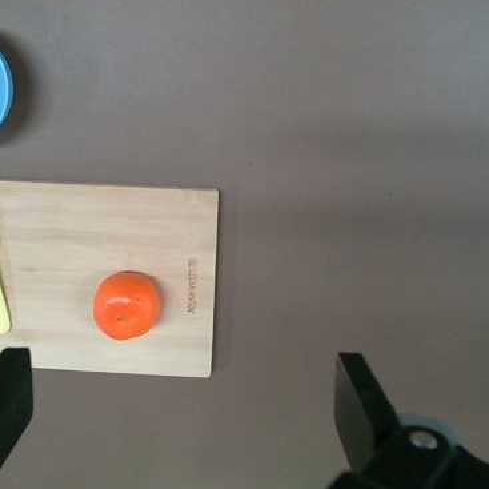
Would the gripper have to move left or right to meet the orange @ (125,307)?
Looks like left.

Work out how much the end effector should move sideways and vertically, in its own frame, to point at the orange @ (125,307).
Move the gripper 9.1 cm left and 10.6 cm down.

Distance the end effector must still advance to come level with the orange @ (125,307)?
Approx. 39.5 cm.

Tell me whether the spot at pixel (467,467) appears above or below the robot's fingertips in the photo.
The spot at pixel (467,467) appears below the robot's fingertips in the photo.

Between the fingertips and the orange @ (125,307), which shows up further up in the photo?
In the photo, the orange @ (125,307) appears further up.

